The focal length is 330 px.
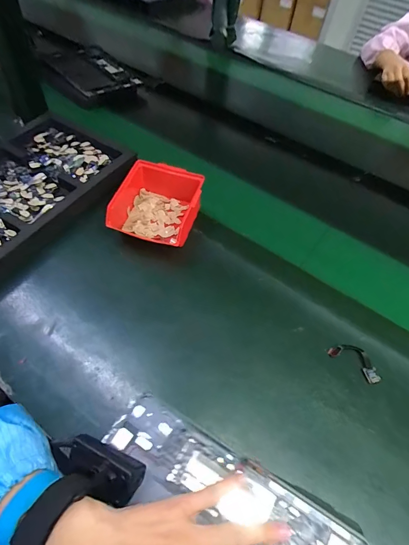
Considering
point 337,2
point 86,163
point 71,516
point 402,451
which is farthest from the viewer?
point 337,2

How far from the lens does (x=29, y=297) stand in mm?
450

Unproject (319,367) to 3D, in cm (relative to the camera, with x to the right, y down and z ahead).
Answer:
(15.3, 12.6, 43.3)

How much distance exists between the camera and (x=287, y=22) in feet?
7.11

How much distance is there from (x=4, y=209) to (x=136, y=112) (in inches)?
19.04

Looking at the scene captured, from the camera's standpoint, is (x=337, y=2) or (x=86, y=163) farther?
(x=337, y=2)

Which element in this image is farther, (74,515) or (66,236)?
(66,236)

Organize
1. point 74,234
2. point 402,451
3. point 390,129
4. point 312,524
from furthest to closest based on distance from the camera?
point 390,129, point 74,234, point 402,451, point 312,524

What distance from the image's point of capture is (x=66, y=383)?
403mm

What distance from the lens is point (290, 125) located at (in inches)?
48.35

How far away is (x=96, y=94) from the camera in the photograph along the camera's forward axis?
31.39 inches

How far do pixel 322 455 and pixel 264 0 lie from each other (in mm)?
2638

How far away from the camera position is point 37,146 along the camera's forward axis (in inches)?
25.06

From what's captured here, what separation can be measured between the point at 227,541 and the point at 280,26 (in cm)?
276.3

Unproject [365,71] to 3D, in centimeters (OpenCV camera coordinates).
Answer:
(52.0, -65.2, 105.7)

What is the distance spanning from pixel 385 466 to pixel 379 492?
2.9cm

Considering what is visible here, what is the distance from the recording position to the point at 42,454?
29.2 cm

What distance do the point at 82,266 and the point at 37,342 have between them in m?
0.12

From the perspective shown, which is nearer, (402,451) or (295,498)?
(295,498)

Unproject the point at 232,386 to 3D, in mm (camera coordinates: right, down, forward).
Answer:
(35, 144, 412)

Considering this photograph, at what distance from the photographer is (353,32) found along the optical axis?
2025 millimetres

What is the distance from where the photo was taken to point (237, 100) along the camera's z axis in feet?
3.59

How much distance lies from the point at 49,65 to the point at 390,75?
3.065 ft
